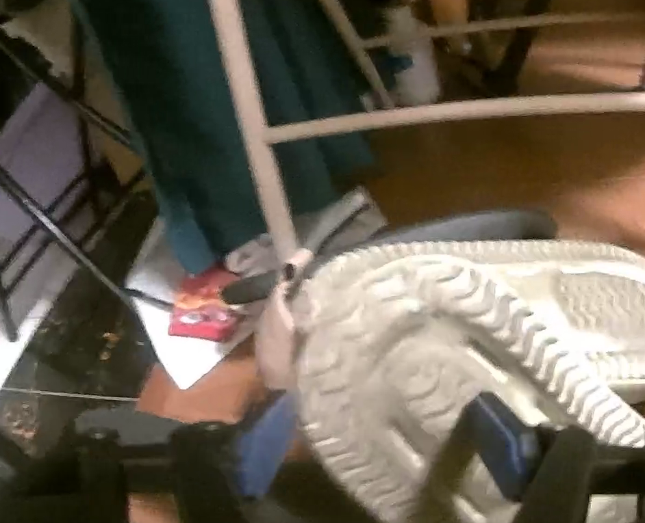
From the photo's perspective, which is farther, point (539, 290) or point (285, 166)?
point (285, 166)

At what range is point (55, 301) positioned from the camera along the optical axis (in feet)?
2.218

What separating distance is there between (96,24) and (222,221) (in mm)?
230

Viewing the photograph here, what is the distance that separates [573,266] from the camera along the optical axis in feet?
0.880

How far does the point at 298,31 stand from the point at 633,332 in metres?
0.424

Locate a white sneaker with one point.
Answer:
[409, 377]

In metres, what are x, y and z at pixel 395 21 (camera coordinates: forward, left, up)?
(0.683, -0.100, 0.355)

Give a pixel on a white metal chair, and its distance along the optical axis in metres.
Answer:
(498, 111), 0.333 metres

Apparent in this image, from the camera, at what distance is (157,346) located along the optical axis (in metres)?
0.487

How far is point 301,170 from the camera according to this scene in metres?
0.500

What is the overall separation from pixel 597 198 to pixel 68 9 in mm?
659

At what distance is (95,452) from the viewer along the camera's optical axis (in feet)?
0.272

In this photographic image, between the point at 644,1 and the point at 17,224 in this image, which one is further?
the point at 644,1

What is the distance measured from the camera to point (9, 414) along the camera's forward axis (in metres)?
0.515

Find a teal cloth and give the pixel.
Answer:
[155, 22]

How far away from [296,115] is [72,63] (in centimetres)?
34.2

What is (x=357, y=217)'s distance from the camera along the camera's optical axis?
0.478m

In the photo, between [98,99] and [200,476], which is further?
[98,99]

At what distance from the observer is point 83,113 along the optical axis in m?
0.612

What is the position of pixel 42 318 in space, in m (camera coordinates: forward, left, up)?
(0.653, 0.407, -0.078)
